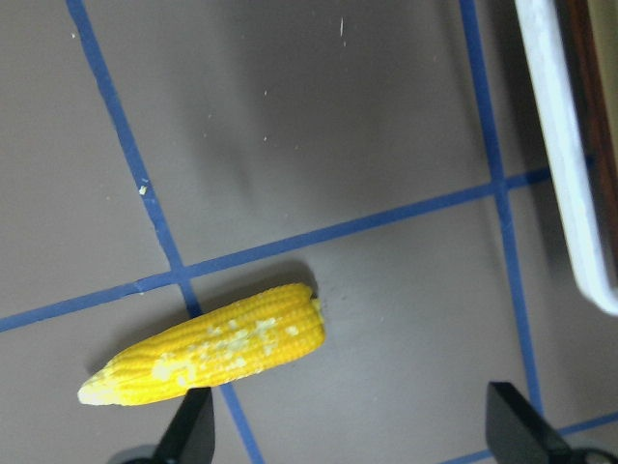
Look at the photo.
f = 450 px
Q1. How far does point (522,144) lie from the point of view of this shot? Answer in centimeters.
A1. The camera sees point (522,144) at a depth of 32.3 centimeters.

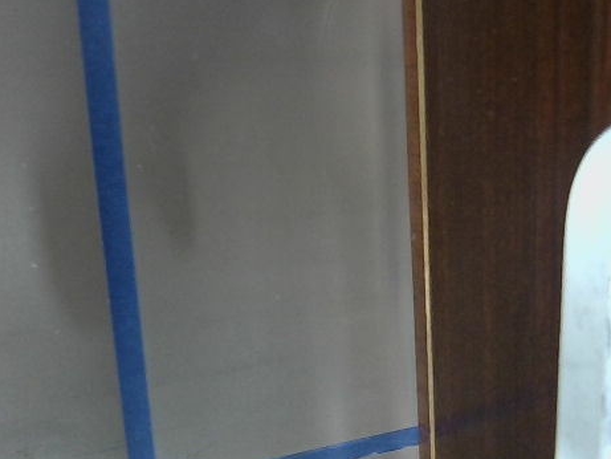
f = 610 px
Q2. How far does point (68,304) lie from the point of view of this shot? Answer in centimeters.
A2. The camera sees point (68,304) at a depth of 22.8 centimeters.

